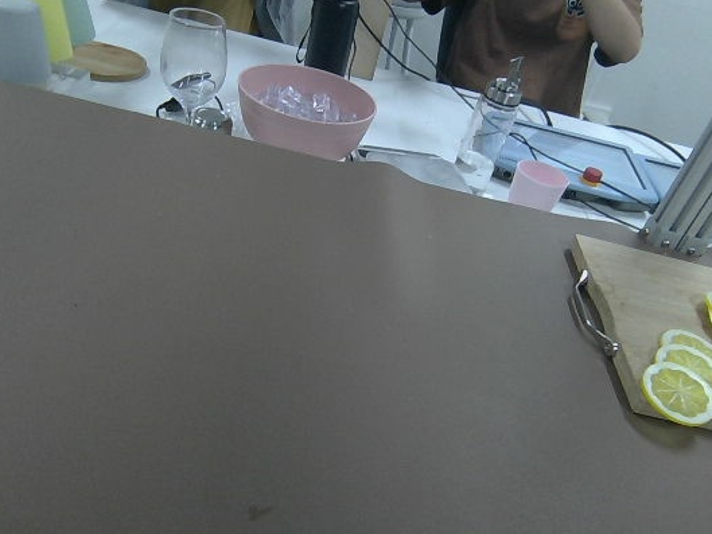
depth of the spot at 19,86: 68.2 cm
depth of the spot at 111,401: 38.5 cm
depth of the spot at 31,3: 72.5 cm
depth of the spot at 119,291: 46.5 cm
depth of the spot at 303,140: 81.6 cm
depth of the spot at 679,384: 49.0 cm
